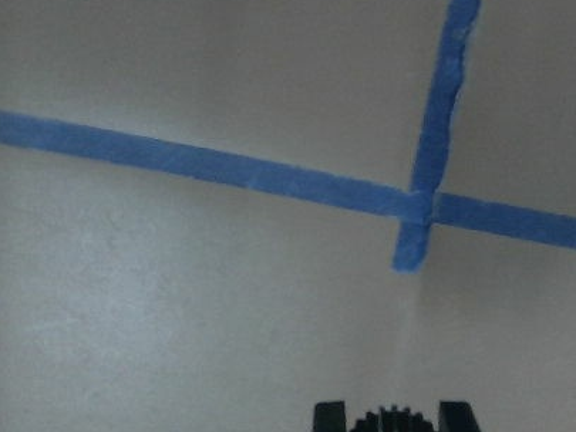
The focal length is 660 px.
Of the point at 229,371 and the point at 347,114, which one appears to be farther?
the point at 229,371

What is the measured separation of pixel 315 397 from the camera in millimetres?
218

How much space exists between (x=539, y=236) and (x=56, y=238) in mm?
151

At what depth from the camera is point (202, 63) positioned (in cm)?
19.6

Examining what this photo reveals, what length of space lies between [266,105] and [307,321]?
70mm

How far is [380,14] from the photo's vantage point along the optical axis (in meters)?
0.187

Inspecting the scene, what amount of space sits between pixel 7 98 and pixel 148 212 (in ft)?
0.175

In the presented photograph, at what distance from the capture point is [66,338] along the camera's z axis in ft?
0.727

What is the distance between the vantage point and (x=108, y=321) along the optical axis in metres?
0.219

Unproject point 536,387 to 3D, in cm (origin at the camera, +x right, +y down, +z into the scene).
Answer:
(8.1, 5.6, 21.0)

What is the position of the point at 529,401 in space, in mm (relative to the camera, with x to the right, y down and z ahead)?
(79, 61, 211)

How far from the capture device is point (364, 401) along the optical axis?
21.7 cm

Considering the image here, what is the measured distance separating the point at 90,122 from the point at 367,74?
85mm

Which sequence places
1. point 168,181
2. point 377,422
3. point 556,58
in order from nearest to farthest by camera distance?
point 377,422, point 556,58, point 168,181

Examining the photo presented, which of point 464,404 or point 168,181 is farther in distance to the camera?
point 168,181

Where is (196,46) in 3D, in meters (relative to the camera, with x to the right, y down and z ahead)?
(-0.027, -0.050, 0.195)

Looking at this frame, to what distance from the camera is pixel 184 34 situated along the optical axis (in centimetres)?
19.5

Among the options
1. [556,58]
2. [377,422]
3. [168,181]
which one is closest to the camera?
[377,422]

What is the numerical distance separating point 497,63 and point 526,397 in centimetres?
10.9

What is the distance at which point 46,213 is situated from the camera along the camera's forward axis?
21.2 cm

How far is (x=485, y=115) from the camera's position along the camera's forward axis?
0.191 metres

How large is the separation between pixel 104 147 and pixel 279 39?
0.205ft

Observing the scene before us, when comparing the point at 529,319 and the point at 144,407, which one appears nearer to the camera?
the point at 529,319
